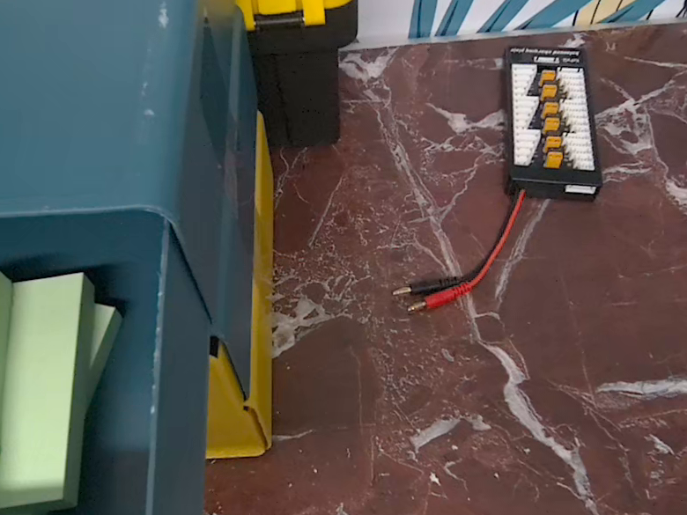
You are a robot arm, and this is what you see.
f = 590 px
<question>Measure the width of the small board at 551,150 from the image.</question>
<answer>roughly 65 mm</answer>
